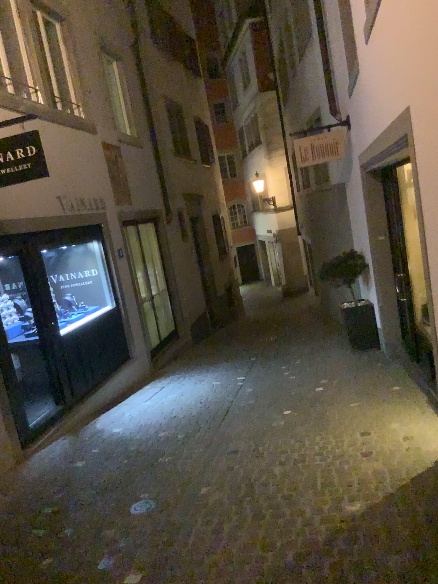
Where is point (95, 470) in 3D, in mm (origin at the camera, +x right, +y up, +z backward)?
(-1014, -1531, -4035)

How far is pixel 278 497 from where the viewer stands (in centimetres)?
313

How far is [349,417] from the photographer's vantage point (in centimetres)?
430

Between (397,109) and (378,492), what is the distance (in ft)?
7.55

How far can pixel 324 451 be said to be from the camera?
3717 mm

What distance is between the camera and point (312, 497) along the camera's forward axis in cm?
304

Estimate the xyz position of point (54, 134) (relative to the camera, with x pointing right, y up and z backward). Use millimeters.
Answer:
(-1467, 1357, -4367)

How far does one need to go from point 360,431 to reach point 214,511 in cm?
148

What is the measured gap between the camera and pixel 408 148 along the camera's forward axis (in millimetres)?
2996

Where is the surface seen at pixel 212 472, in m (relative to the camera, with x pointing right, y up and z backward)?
(-0.04, -1.43, -3.72)

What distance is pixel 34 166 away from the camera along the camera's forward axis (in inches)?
162

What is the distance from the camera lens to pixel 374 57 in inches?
139

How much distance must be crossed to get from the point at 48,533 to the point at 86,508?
0.33 metres

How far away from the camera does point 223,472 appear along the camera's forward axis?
3693 mm

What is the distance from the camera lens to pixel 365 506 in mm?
2816
